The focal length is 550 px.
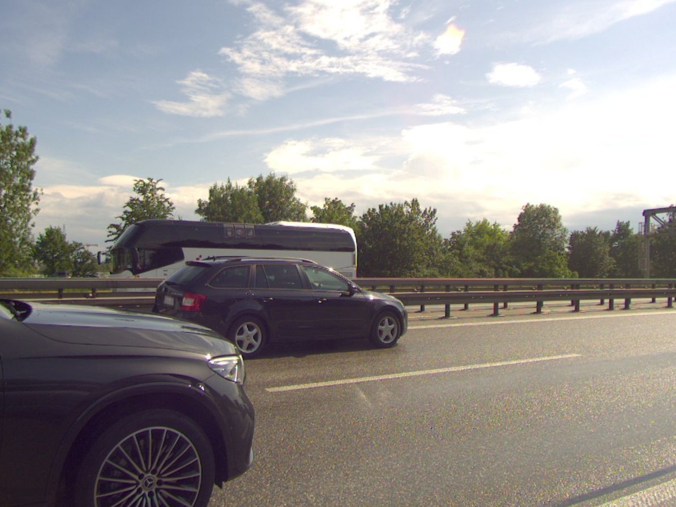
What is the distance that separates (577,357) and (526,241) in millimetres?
55964

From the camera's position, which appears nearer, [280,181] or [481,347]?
[481,347]

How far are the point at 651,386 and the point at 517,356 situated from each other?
198cm

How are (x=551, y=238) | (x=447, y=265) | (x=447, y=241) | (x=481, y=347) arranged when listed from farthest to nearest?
(x=551, y=238)
(x=447, y=241)
(x=447, y=265)
(x=481, y=347)

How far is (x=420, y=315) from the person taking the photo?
14552 millimetres

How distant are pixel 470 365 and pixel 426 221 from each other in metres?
44.2

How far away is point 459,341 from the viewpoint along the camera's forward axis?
33.4 feet

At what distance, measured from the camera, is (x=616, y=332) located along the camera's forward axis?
12.3 metres

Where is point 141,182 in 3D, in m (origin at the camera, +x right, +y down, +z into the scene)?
(-16.80, -5.80, 45.65)

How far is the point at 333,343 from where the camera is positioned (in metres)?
9.51

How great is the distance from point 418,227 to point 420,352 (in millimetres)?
49096

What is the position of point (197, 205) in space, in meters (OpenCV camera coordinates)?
(-10.19, -3.35, 39.10)

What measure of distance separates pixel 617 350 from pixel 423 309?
23.5 ft

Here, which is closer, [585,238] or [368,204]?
[368,204]

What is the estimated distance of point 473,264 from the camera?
5621 centimetres

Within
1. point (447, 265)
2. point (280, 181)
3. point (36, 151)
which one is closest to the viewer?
point (36, 151)

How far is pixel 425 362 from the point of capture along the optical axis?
8037 millimetres

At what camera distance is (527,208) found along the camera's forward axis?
2526 inches

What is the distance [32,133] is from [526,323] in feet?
103

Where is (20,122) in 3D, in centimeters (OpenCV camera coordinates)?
(-1911, -761, 3131)

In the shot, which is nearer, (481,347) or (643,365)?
(643,365)

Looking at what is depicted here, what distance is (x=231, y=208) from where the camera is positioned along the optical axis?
40.1 meters

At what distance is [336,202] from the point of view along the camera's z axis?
61689 mm
